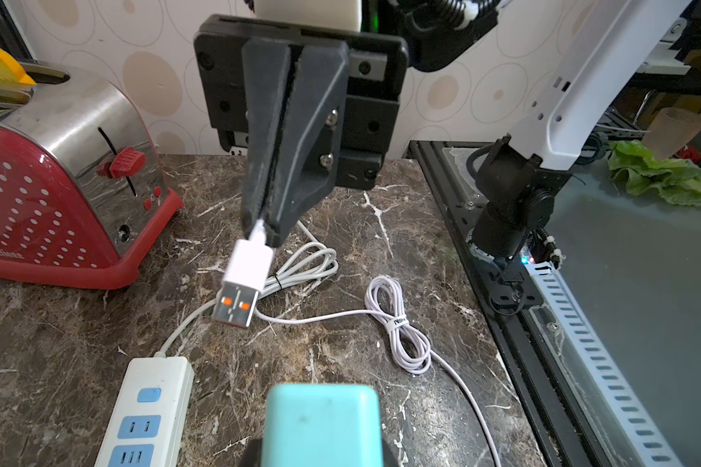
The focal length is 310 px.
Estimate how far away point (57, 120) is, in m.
0.307
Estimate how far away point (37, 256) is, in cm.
36.7
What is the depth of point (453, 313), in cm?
40.3
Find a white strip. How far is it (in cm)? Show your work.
Location: (135, 441)
Edges: (104, 435), (177, 458)
Apparent size = sqrt((177 - 104)^2 + (458 - 435)^2) = 77 px
Actual size ≈ 6.5 cm
Depth = focal length * actual size / apparent size = 310 * 6.5 / 77 = 26.2 cm
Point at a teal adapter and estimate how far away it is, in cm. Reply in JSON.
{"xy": [321, 456], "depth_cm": 6.5}
